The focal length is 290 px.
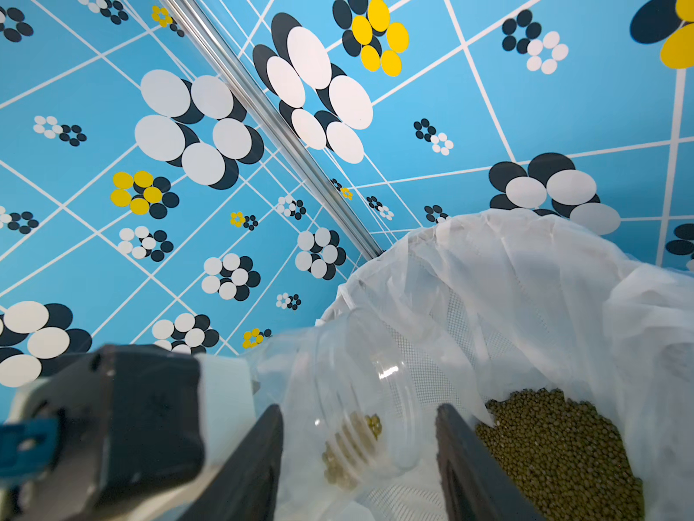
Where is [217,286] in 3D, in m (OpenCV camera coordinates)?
(-0.264, 0.049, 0.600)

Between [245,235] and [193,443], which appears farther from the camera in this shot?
[245,235]

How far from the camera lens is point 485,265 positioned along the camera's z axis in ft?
0.78

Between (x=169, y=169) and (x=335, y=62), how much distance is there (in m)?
0.35

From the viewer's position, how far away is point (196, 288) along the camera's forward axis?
57.8 centimetres

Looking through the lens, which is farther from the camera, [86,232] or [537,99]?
[86,232]

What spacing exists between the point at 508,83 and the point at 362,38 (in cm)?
19.9

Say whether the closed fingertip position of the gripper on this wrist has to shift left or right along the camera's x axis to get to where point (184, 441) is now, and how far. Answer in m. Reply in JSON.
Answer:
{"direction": "left", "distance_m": 0.041}

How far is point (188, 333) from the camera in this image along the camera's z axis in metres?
0.58

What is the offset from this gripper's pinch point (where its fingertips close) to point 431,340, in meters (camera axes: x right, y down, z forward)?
(0.091, 0.032, 0.221)

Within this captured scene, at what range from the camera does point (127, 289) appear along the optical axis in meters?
0.52

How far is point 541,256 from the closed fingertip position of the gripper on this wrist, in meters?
0.17

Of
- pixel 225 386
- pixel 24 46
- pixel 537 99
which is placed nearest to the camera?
pixel 225 386

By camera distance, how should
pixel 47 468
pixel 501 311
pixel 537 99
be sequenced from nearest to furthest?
1. pixel 47 468
2. pixel 501 311
3. pixel 537 99

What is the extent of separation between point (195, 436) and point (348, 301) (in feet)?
0.70

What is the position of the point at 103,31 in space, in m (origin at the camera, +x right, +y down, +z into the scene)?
(-0.398, -0.348, 0.474)

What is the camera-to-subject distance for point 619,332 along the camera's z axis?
13.4 centimetres

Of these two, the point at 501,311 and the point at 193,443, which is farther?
the point at 501,311

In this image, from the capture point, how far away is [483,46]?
1.047 feet

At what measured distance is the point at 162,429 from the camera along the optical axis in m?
0.07

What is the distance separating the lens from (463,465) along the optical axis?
7.1 centimetres

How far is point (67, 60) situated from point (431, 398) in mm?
704

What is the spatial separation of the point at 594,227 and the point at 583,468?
287 millimetres

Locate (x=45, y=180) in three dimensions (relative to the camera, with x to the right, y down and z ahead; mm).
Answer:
(-462, -115, 451)

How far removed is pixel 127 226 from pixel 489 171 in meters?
0.60

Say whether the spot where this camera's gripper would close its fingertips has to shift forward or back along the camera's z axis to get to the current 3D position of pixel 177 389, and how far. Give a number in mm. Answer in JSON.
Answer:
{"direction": "back", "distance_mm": 22}

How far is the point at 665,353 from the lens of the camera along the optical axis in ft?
0.39
